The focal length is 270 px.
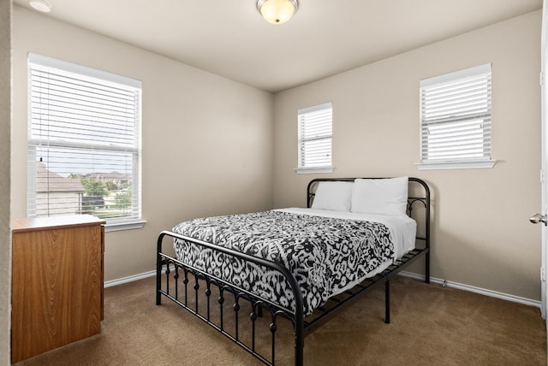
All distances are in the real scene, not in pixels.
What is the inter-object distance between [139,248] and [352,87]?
3260 millimetres

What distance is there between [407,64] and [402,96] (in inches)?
14.0

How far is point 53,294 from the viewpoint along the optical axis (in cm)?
173

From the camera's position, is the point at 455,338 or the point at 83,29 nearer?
the point at 455,338

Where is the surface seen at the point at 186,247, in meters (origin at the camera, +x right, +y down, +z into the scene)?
(-0.72, 0.53, 2.21)

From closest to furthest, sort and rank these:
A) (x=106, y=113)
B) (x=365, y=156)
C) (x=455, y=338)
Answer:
(x=455, y=338)
(x=106, y=113)
(x=365, y=156)

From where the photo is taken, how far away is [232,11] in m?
2.36

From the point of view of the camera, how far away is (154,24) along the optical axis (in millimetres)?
2561

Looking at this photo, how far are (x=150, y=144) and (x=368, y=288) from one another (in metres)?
2.68

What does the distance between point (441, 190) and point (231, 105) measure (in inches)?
114

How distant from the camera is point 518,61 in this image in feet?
8.04

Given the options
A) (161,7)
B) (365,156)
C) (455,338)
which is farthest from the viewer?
(365,156)

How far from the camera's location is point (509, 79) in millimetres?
2490

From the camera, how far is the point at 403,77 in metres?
3.12

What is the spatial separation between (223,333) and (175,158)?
2230 millimetres

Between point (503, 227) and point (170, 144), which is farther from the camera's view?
point (170, 144)

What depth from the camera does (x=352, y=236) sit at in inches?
76.4

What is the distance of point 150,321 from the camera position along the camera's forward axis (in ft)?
6.85

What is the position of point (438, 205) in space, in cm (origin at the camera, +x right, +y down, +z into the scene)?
(176, 24, 288)

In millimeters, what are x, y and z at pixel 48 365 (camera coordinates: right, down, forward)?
(-1335, 1082, 1603)

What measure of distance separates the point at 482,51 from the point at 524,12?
0.38 meters

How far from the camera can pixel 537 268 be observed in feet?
7.72
